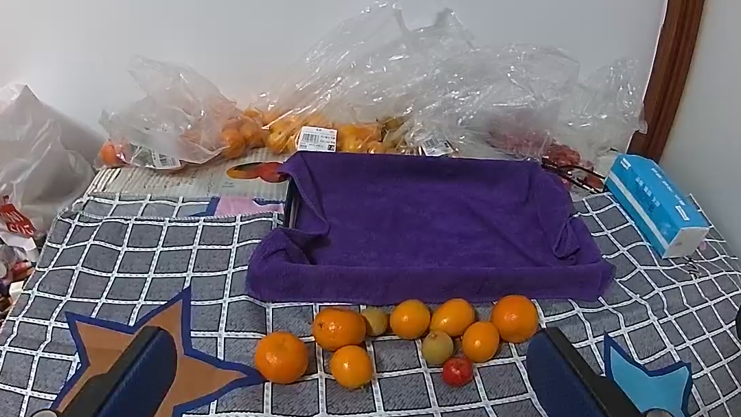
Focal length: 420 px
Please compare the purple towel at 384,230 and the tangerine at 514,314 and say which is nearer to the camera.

the tangerine

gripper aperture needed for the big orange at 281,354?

40 mm

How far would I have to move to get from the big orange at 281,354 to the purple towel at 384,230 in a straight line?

199 mm

